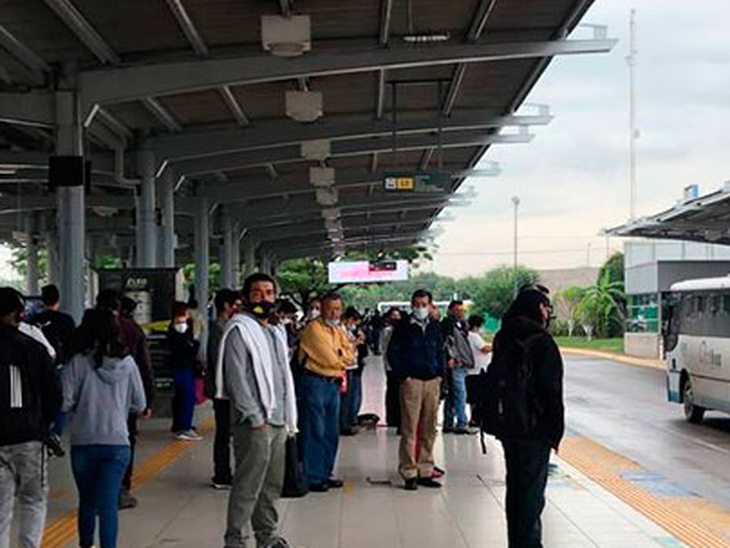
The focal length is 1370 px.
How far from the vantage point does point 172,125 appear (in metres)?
31.0

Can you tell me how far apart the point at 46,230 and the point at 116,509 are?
4965 centimetres

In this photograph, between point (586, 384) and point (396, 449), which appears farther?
point (586, 384)

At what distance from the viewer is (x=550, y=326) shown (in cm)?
1017

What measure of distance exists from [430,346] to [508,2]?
8.08m

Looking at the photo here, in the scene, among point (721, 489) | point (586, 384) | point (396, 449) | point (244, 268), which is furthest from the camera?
point (244, 268)

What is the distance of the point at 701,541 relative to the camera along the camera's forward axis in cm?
1062

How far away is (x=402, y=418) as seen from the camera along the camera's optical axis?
14.1m

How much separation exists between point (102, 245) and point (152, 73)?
4884 cm

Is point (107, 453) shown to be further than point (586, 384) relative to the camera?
No

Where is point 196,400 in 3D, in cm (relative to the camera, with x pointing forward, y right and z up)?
(2064, -253, -190)

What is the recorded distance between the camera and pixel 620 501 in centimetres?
1296

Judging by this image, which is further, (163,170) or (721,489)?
(163,170)

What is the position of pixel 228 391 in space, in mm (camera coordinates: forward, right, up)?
(9051, -897, -776)

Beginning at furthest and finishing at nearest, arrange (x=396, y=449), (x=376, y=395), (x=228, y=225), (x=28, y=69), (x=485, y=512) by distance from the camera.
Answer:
(x=228, y=225) → (x=376, y=395) → (x=28, y=69) → (x=396, y=449) → (x=485, y=512)

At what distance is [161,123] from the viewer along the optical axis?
1203 inches

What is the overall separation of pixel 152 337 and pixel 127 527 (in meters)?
14.5

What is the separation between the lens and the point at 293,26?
18225 millimetres

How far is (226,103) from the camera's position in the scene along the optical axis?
2861 cm

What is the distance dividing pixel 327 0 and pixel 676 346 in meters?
9.72

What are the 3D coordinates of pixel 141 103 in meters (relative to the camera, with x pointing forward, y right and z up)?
(28.03, -4.49, 3.41)

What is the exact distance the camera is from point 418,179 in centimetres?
3244

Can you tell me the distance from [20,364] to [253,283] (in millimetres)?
2081
